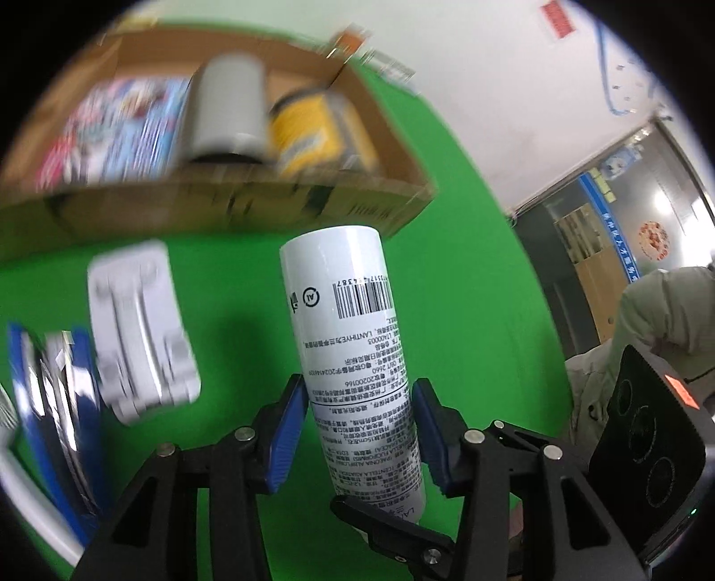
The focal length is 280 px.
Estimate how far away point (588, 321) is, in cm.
165.7
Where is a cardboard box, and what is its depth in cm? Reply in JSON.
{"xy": [250, 196], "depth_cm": 15.3}
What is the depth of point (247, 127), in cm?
13.0
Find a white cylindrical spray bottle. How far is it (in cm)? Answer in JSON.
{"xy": [353, 339], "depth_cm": 10.4}
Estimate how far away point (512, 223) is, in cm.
209.7
